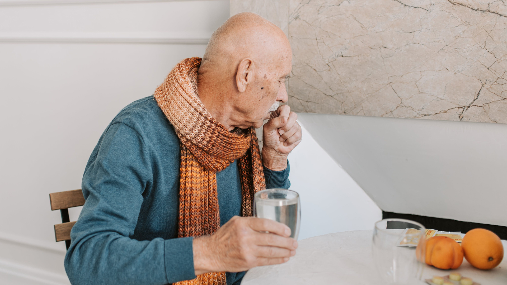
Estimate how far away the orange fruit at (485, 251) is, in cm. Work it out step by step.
Opposite edges: (462, 248), (503, 248)
Real span ≈ 9.3 cm
Span in the image = 503 - 462 = 41 px
Focal length ≈ 400 px
Depth = focal length · real span / span in the image = 400 · 9.3 / 41 = 90.7 cm
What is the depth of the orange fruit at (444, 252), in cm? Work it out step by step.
Opposite edges: (425, 252), (463, 252)
Real span ≈ 8.7 cm
Span in the image = 463 - 425 = 38 px
Depth = focal length · real span / span in the image = 400 · 8.7 / 38 = 91.6 cm
